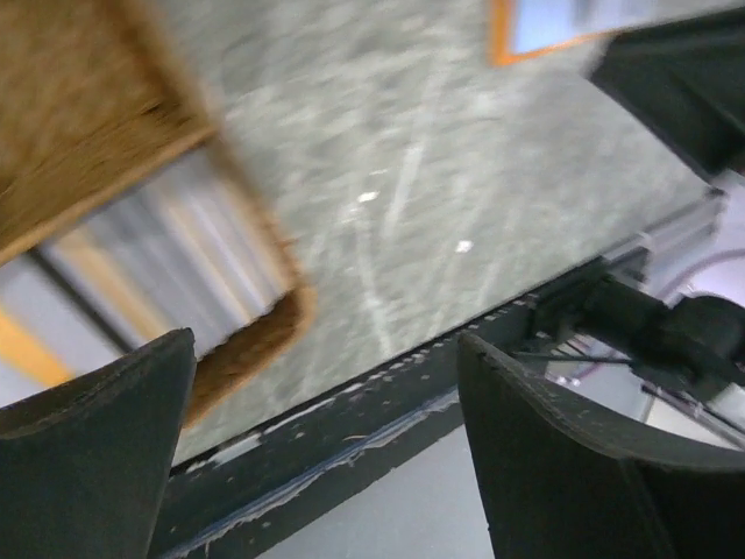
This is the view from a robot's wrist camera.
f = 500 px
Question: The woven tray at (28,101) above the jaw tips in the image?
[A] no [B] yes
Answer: [B] yes

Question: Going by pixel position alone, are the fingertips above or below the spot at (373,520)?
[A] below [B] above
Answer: [B] above

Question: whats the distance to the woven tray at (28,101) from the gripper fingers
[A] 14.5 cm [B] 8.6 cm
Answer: [A] 14.5 cm

